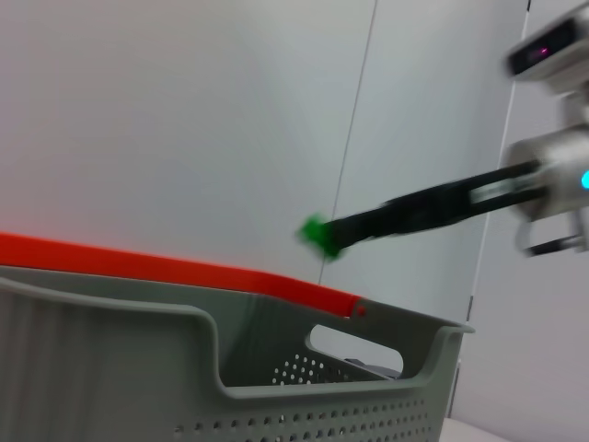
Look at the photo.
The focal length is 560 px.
the spot at <354, 268> depth value:
73.3 centimeters
camera depth of the spot at <536, 96>:
93.8 centimeters
the spot at <317, 189> observed depth:
66.3 centimeters
the spot at <536, 96>–the spot at <111, 180> distance:
74.4 centimeters
more distant of the spot at <111, 180> / the spot at <264, 418>:
the spot at <111, 180>
the spot at <40, 164> distance from viewpoint:
44.0 centimeters
true distance the spot at <354, 268> to the spot at <276, 418>:
46.2 centimeters
